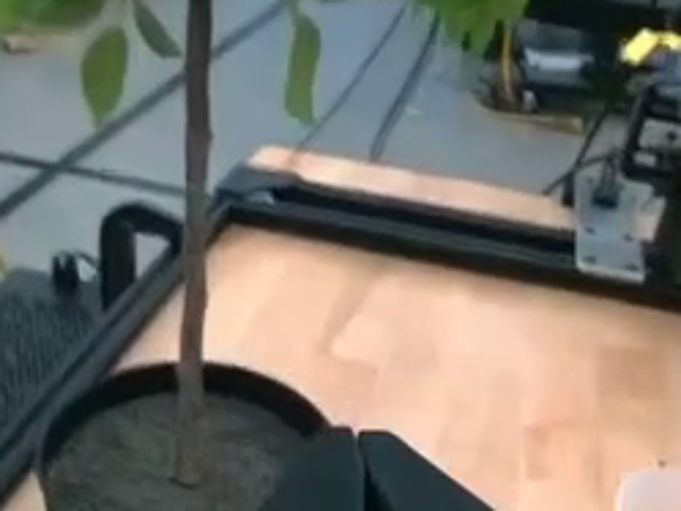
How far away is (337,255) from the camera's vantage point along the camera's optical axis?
2.337ft

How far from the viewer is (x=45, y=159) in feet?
9.65

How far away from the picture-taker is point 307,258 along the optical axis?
2.305 feet

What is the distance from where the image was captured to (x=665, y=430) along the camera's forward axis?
557 millimetres

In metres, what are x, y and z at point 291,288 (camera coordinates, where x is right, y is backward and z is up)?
(-0.038, -0.661, -0.025)

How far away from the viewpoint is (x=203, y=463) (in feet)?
1.14

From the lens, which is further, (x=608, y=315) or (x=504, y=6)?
(x=608, y=315)

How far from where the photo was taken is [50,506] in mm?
313

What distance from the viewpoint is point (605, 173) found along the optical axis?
2.654 feet

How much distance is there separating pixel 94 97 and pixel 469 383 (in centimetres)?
35.0

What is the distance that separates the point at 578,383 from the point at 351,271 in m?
0.19

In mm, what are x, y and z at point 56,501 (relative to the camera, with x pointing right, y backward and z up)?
(-106, -317, -92)

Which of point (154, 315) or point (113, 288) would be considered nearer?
point (154, 315)

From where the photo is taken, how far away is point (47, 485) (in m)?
0.33

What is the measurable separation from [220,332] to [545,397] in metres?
0.22

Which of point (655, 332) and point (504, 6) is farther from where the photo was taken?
point (655, 332)

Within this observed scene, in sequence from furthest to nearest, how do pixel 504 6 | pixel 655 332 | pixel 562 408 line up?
pixel 655 332 → pixel 562 408 → pixel 504 6

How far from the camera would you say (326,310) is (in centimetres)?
63.9

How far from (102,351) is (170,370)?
0.515 ft

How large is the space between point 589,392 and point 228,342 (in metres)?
0.24

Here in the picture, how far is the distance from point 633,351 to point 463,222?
0.18 m

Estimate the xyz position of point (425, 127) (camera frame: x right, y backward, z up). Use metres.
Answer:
(0.306, -3.355, 0.469)

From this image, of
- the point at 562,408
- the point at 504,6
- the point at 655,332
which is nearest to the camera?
the point at 504,6
